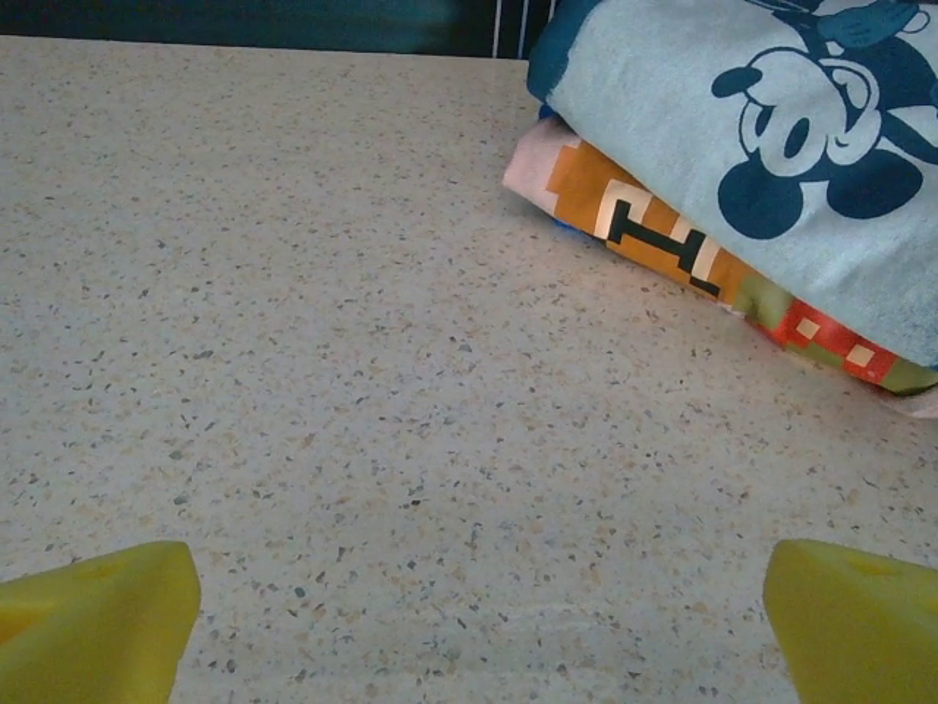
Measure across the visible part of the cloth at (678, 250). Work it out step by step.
Real span ≈ 19.0 cm
Edge pixels: (519, 144), (894, 394)
Apparent span = √((894 − 519)² + (394 − 144)²) = 451 px
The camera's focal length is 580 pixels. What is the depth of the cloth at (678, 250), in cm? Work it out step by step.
Distance = focal length × real span / apparent span = 580 × 19.0 / 451 = 24.4 cm
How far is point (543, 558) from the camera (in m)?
0.177
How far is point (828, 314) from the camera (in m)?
0.205
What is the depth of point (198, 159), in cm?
30.5
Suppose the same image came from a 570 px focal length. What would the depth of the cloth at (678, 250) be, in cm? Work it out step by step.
Distance = focal length × real span / apparent span = 570 × 19.0 / 451 = 24.0 cm
